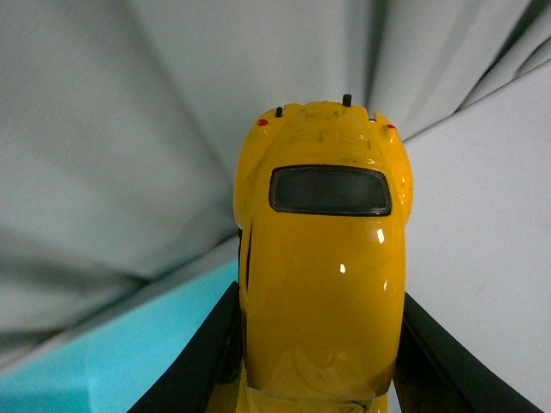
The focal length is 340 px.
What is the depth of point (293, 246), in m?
0.070
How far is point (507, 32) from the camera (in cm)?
26.6
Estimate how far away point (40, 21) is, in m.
0.111
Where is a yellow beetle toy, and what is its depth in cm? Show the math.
Position in the image: (324, 193)
Opposite edges: (239, 253), (405, 253)
Size in pixels = 405 - 239 = 166 px
True size ≈ 3.5 cm
Depth = focal length · true size / size in pixels = 340 · 3.5 / 166 = 7.2 cm
